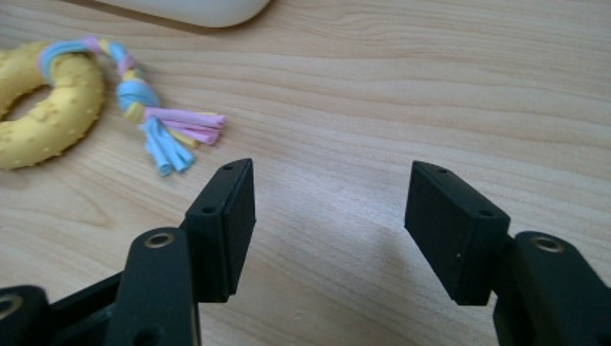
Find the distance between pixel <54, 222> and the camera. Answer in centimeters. 13.0 cm.
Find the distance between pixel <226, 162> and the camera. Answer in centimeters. 13.9 cm.
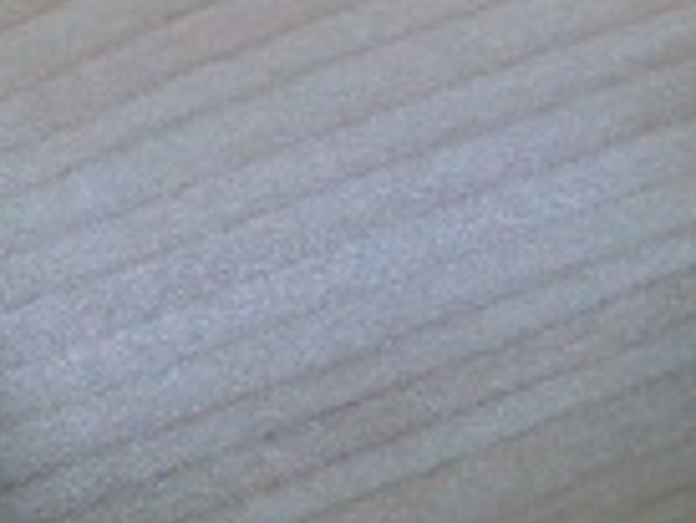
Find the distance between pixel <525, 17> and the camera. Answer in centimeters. 12.6 cm.
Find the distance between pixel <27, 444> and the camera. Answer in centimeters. 10.4 cm.
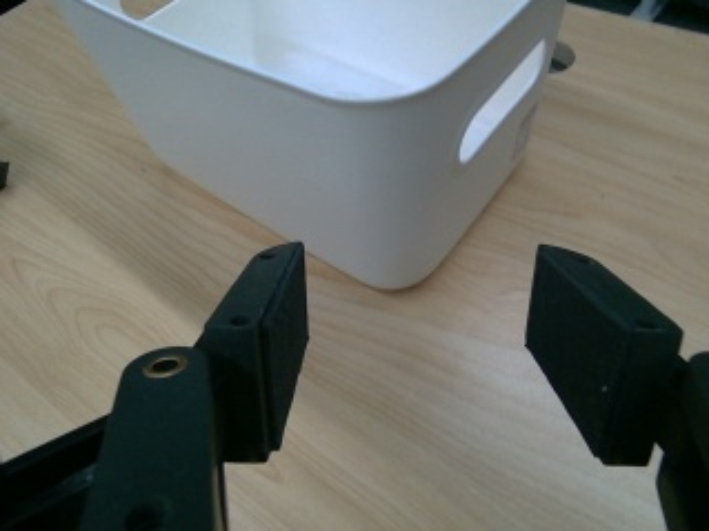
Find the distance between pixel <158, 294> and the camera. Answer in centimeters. 31.2 cm.
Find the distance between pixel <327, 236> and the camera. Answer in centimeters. 26.4 cm.
